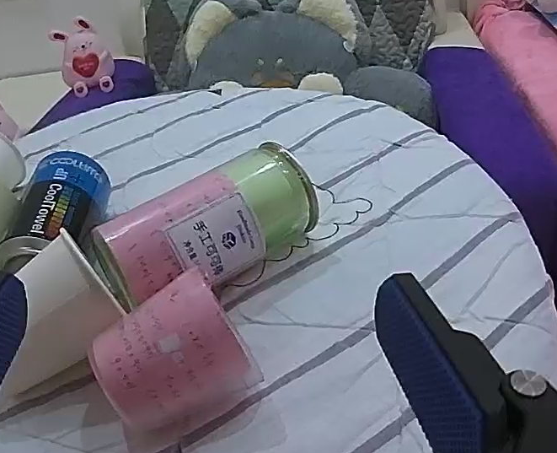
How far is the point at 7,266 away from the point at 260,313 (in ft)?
0.534

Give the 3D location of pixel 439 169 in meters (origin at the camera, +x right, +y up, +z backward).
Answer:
(0.133, 0.043, -0.412)

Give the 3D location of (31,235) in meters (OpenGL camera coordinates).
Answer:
(-0.153, -0.009, -0.300)

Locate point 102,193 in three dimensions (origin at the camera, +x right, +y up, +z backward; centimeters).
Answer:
(-13.2, 2.3, -37.6)

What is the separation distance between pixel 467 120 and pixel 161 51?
0.723m

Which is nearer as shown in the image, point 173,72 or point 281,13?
point 281,13

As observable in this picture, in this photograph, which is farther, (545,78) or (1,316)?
(545,78)

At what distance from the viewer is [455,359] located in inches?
3.53

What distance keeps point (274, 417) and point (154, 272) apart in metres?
0.104

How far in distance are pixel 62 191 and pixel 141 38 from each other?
3.040 ft

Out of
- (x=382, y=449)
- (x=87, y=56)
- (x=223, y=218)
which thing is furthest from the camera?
(x=87, y=56)

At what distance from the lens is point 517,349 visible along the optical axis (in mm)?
265

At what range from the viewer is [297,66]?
0.981m

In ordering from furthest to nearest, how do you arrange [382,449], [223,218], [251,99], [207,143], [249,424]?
[251,99]
[207,143]
[223,218]
[249,424]
[382,449]

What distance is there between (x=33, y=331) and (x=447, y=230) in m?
0.269

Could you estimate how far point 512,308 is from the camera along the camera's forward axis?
28.7 centimetres

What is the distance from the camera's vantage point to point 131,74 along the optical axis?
1.090 metres

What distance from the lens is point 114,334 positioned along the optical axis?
0.238 meters

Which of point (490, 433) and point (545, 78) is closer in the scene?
point (490, 433)

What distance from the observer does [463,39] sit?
103.0 centimetres

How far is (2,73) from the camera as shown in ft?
4.910

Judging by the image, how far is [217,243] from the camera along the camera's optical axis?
11.89 inches

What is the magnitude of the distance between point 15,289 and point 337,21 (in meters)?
0.996
